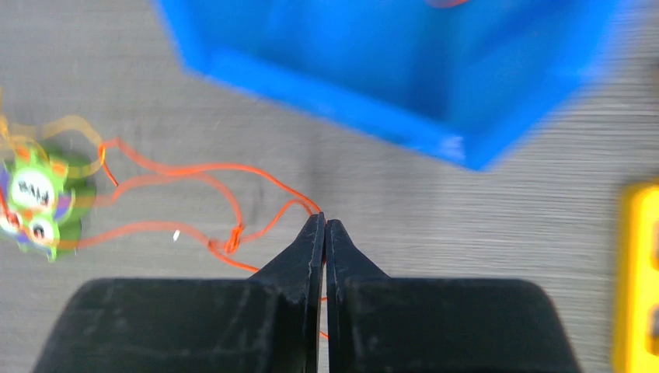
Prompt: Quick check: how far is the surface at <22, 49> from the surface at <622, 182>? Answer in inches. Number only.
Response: 16

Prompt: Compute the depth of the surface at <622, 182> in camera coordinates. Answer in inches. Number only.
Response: 8

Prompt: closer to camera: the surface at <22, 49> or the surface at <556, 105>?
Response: surface at <556, 105>

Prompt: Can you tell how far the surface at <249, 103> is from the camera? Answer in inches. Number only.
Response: 8

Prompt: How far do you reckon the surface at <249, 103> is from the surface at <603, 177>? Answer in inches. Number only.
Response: 9

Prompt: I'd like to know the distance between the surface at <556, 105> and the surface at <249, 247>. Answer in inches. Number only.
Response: 8

